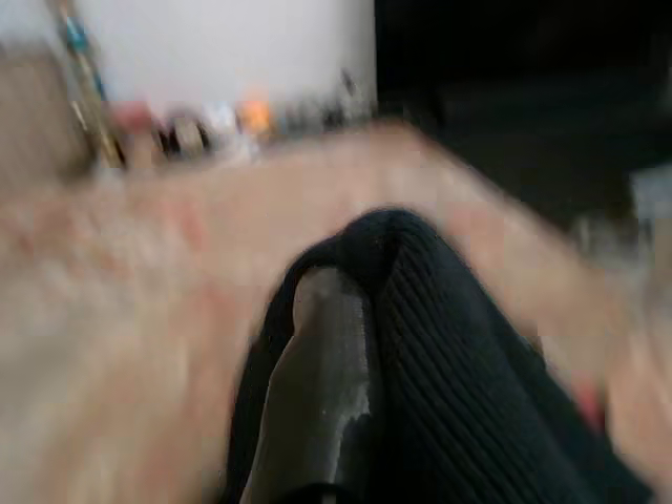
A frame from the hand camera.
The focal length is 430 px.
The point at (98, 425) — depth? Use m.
Approx. 0.29 meters.

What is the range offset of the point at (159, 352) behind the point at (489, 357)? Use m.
Approx. 0.28 meters.

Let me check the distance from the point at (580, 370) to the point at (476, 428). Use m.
Approx. 0.27 meters.

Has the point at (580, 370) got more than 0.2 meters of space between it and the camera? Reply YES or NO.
YES.

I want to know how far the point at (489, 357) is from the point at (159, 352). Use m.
Approx. 0.33 meters.

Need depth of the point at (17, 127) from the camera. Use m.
Approx. 0.87 meters.

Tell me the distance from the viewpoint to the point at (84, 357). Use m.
Approx. 0.35 meters.

